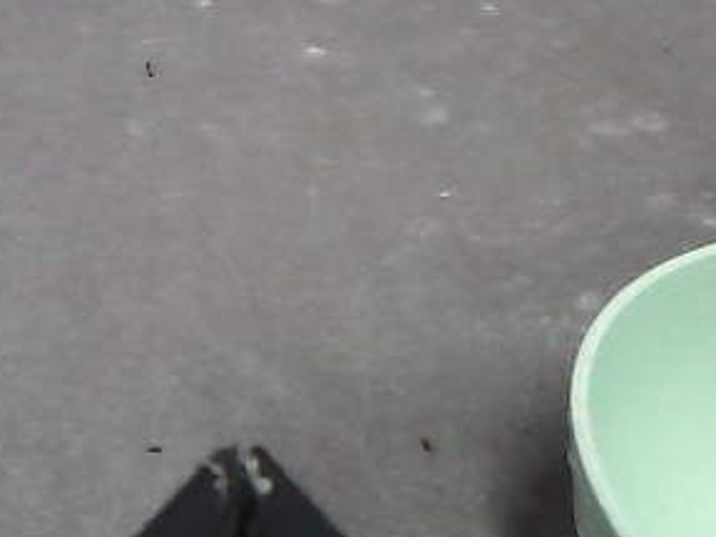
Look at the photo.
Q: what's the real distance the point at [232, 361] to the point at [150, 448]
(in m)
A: ~0.044m
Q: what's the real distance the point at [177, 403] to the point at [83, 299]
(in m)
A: ~0.062m
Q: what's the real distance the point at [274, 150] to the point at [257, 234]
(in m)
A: ~0.065m
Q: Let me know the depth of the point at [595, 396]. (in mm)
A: ~226mm
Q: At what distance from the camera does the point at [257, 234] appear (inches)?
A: ~15.7in
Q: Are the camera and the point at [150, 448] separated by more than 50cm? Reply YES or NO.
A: NO
